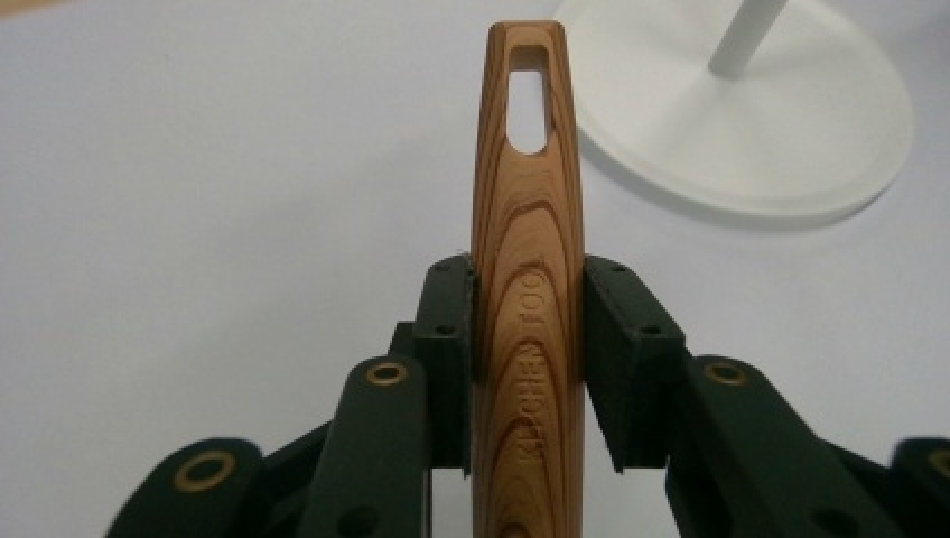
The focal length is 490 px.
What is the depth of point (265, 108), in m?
0.260
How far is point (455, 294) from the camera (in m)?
0.089
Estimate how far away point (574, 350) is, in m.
0.095
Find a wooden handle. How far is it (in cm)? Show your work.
Location: (525, 227)
Edges: (480, 280), (579, 280)
Apparent span = 579 - 480 = 99 px
Real span ≈ 2.0 cm
Depth = focal length · real span / apparent span = 490 · 2.0 / 99 = 9.9 cm
